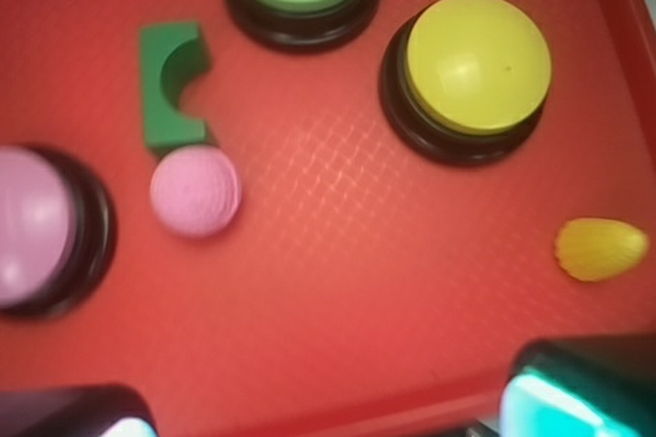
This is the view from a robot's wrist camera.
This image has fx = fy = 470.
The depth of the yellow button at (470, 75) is 21.7 cm.
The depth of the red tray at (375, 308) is 23.9 cm.
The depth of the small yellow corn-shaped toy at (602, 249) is 22.2 cm.
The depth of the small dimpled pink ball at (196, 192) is 20.4 cm.
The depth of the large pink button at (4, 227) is 20.3 cm.
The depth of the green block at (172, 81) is 23.2 cm.
